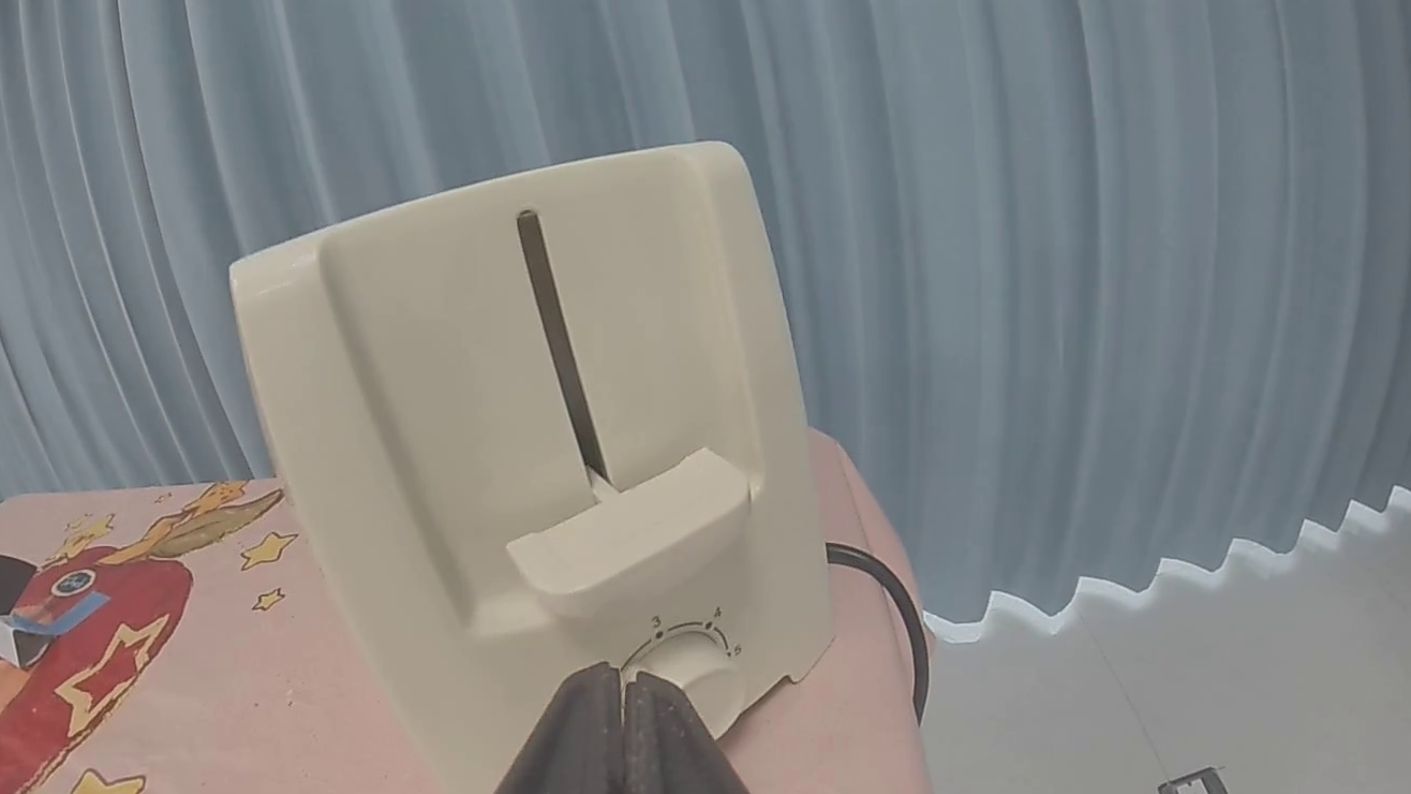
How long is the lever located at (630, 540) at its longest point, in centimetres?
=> 4.8 cm
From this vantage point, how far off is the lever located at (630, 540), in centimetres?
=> 10.6 cm
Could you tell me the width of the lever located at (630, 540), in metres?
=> 0.022 m
